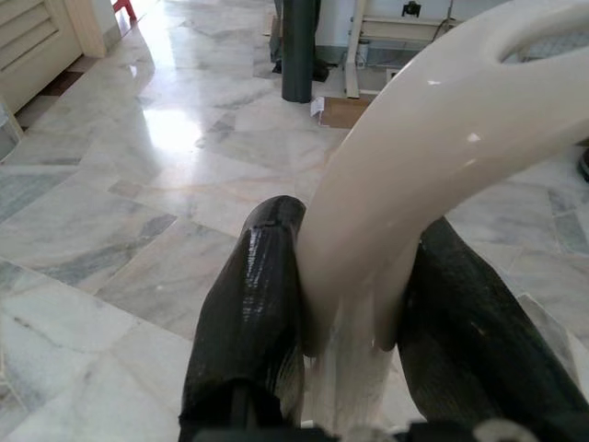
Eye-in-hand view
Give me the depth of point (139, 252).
97.2 cm
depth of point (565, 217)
112.9 cm
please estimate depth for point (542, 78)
7.3 cm
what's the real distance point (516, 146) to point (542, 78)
1.3 cm
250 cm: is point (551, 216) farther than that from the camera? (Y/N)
N
